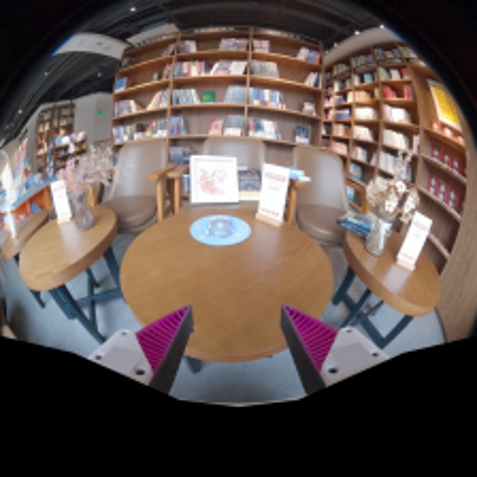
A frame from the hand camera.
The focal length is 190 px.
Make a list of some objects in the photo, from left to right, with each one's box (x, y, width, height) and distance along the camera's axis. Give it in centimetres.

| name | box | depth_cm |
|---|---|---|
| brown leather chair | [102, 138, 73, 96] | 118.5 |
| round wooden side table | [121, 209, 211, 153] | 38.4 |
| brown leather chair | [183, 136, 83, 75] | 119.1 |
| blue round placemat | [190, 215, 61, 32] | 57.7 |
| white picture frame | [190, 155, 48, 47] | 106.3 |
| book | [200, 92, 15, 10] | 167.8 |
| book | [209, 119, 15, 17] | 195.4 |
| book | [238, 170, 24, 30] | 115.4 |
| white sign stand | [256, 164, 34, 62] | 62.3 |
| brown leather chair | [294, 145, 53, 100] | 124.5 |
| book | [296, 126, 15, 19] | 187.9 |
| glass vase | [366, 215, 28, 41] | 51.3 |

